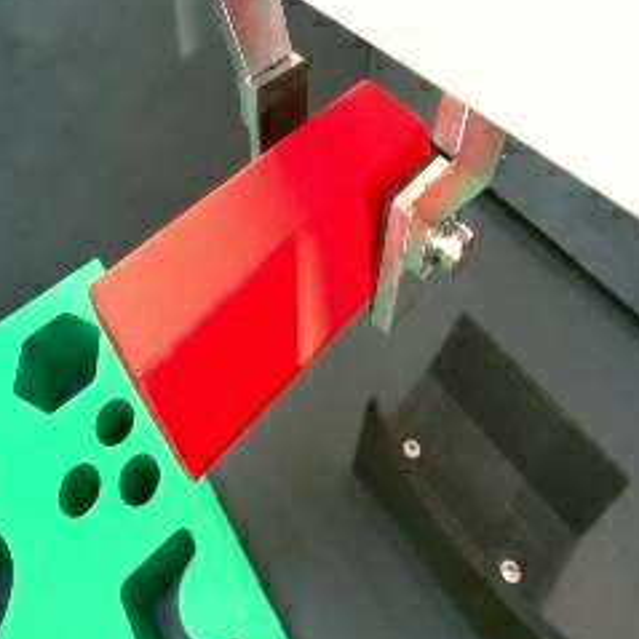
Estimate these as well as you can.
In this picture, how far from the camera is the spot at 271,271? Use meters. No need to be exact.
0.11 m
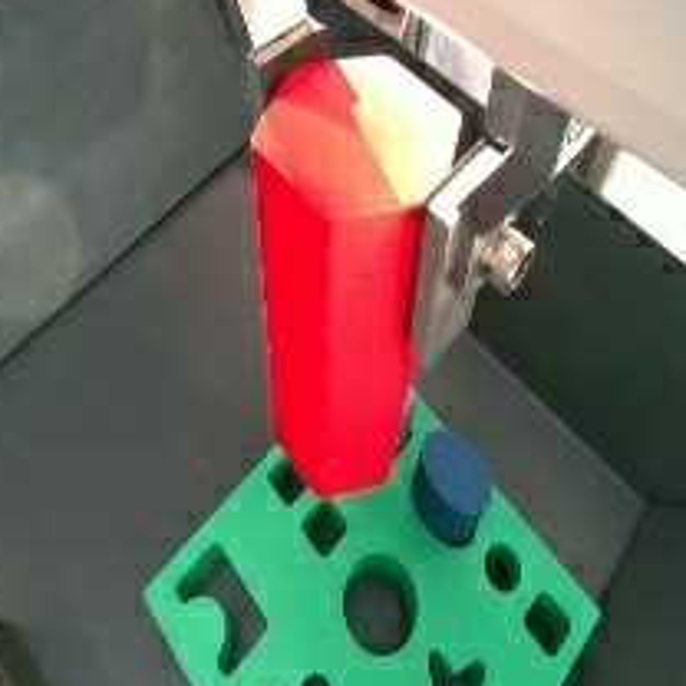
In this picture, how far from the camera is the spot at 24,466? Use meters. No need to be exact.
0.44 m
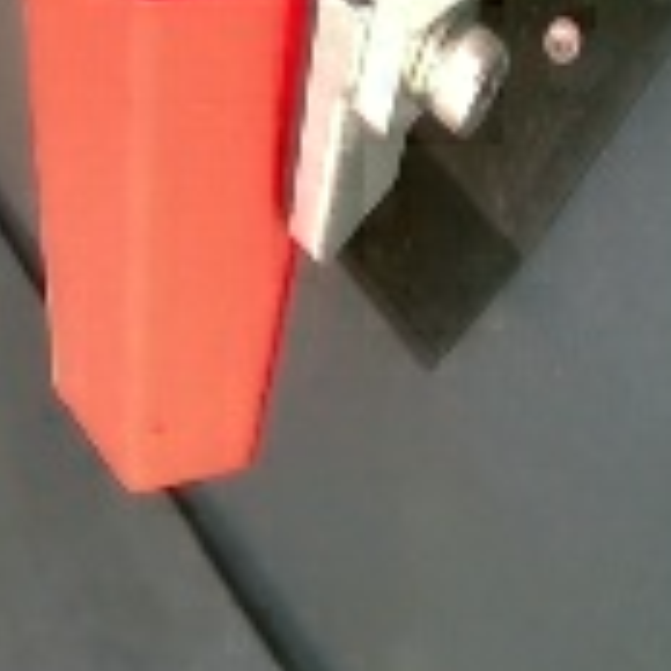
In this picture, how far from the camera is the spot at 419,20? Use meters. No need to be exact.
0.10 m
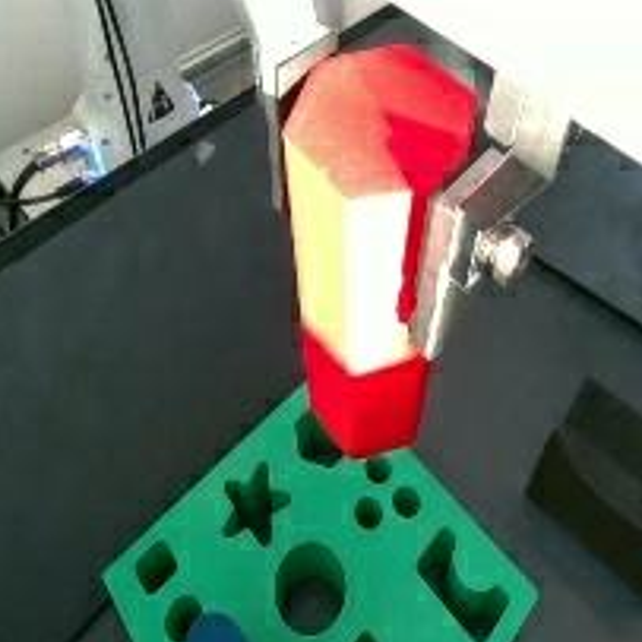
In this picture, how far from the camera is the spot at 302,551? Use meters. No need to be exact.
0.38 m
